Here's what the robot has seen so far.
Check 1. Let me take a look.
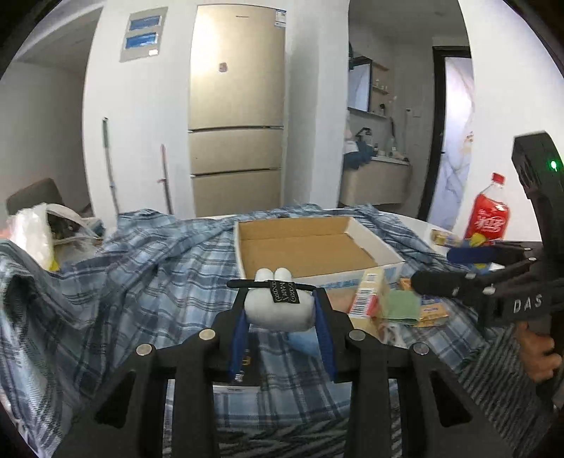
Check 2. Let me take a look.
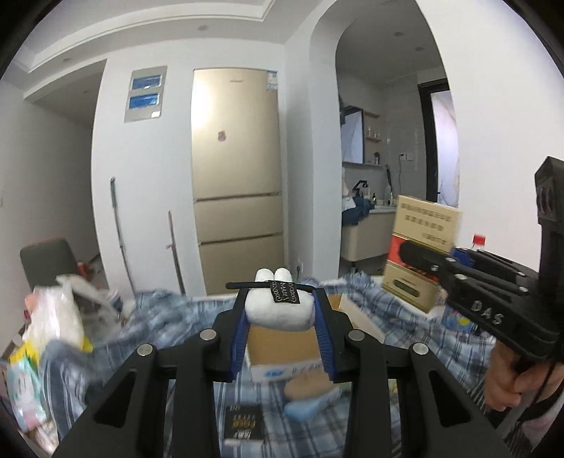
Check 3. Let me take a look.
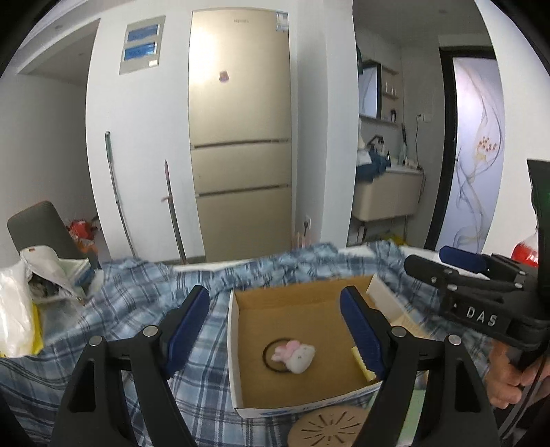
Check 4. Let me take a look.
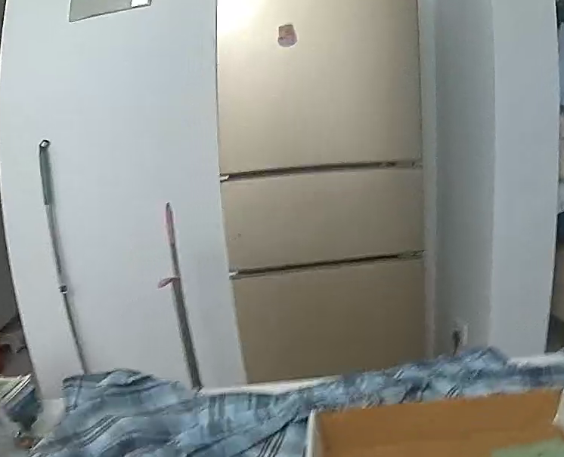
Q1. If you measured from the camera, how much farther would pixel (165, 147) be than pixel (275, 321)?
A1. Roughly 414 millimeters.

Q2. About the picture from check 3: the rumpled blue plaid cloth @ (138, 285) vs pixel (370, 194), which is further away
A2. Pixel (370, 194), I'd say.

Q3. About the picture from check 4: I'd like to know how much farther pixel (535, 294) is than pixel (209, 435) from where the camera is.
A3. Pixel (535, 294) is 934 millimeters farther back.

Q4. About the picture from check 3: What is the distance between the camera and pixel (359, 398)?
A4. 175 millimeters.

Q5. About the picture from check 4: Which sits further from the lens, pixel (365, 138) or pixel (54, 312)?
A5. The farther one is pixel (54, 312).

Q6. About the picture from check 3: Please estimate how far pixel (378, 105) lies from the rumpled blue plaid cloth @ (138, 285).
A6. Somewhere around 2207 millimeters.

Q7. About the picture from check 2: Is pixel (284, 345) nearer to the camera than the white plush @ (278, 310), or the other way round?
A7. The white plush @ (278, 310) sits closer.

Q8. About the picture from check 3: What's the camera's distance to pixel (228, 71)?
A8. 794 millimeters or so.

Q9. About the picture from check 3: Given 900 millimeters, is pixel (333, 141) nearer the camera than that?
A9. Nope

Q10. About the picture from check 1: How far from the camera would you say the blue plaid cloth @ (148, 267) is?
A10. The blue plaid cloth @ (148, 267) sits about 283 millimeters away.

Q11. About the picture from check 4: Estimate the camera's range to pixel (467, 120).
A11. Looks like 1450 millimeters.

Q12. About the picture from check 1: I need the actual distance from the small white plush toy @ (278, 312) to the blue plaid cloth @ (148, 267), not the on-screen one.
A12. Roughly 272 millimeters.

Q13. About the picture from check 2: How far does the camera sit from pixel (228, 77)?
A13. It's 1002 millimeters away.

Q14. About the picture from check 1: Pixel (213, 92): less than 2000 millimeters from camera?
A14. Yep

